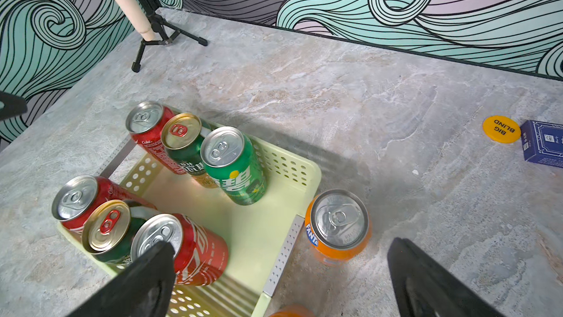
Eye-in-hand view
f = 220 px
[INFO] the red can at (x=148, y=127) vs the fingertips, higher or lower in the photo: higher
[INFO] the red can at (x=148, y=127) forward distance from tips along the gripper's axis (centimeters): 22.7
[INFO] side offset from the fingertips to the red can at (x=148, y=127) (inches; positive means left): 7.4
